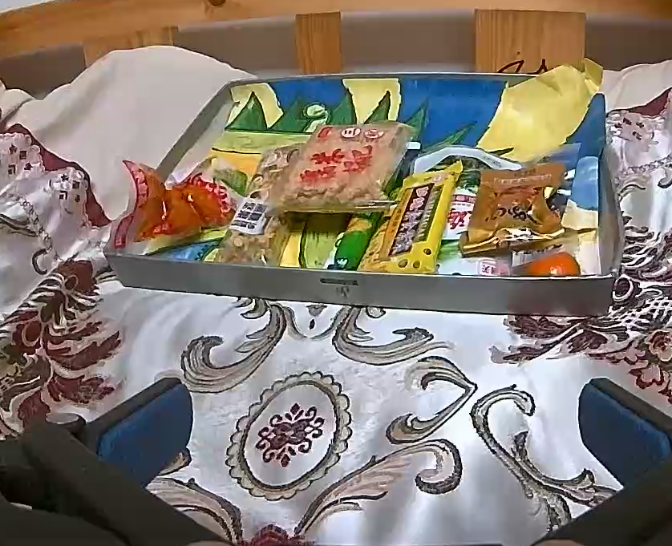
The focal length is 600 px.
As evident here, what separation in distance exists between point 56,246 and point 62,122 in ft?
0.460

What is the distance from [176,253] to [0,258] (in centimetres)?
14.3

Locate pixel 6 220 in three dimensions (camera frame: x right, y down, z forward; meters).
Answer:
(-0.266, -0.038, 0.428)

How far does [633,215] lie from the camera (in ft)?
1.273

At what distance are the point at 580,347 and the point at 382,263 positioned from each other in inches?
5.27

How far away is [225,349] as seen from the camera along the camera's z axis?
14.04 inches

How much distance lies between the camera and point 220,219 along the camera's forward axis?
454mm

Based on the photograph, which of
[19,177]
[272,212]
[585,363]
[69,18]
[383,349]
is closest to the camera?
[585,363]

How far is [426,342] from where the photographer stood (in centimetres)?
33.7

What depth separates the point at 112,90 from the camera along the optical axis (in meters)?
0.565

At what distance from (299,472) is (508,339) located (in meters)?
0.141

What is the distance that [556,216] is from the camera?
0.366 m

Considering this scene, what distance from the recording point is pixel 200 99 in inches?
22.76

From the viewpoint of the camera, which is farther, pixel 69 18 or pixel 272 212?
pixel 69 18

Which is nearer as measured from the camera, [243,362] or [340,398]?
[340,398]

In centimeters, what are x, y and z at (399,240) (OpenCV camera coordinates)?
(4.0, -2.0, 37.5)

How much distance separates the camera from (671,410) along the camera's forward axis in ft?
0.786

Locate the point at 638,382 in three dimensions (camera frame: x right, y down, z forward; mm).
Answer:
(142, 54, 256)

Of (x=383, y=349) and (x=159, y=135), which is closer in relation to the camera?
(x=383, y=349)

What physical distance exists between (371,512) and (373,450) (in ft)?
0.144

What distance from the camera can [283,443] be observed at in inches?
11.30

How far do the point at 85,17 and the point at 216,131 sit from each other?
0.246 metres

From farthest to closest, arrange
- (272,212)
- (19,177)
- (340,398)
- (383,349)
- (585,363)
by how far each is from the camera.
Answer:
(19,177)
(272,212)
(383,349)
(340,398)
(585,363)
